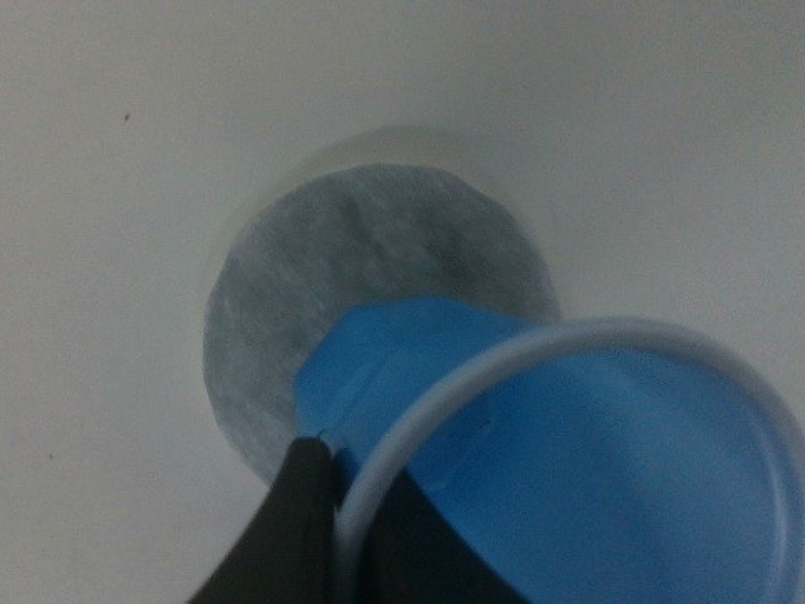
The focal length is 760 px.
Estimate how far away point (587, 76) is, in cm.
19.5
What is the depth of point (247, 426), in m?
0.193
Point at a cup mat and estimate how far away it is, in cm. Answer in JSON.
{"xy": [358, 287], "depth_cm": 19.3}
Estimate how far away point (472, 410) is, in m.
0.191
